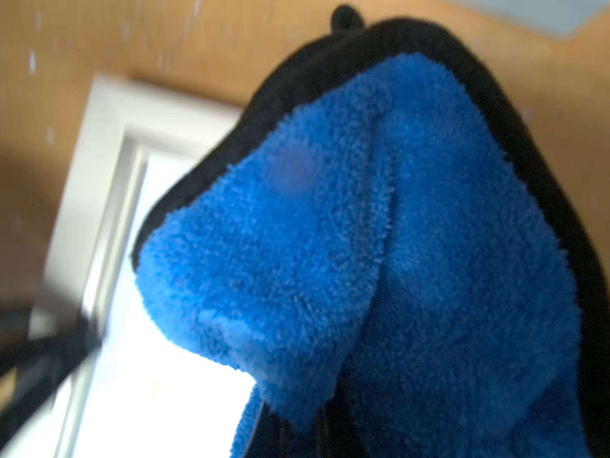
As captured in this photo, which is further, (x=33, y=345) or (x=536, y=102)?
(x=536, y=102)

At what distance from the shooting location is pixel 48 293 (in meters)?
0.109

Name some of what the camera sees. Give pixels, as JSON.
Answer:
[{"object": "bunched cloth", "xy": [359, 257]}]

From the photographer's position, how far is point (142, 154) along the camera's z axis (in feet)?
0.390

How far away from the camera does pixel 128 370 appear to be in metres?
0.116

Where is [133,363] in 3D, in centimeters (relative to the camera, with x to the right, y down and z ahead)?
(-8.2, 6.0, 11.6)

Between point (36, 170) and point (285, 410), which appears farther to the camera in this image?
point (36, 170)

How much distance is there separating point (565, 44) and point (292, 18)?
0.121 metres

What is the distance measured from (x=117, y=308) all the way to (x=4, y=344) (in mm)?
37

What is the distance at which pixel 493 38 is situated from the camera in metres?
0.120

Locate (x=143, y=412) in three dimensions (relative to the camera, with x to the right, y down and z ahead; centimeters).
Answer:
(-7.7, 8.1, 11.6)

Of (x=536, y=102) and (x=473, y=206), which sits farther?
(x=536, y=102)

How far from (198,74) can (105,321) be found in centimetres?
12.0

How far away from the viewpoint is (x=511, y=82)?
120 mm

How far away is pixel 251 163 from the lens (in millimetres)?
72

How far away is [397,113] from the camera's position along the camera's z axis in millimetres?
80

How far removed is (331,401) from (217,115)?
11.6 cm

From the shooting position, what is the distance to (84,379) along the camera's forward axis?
116mm
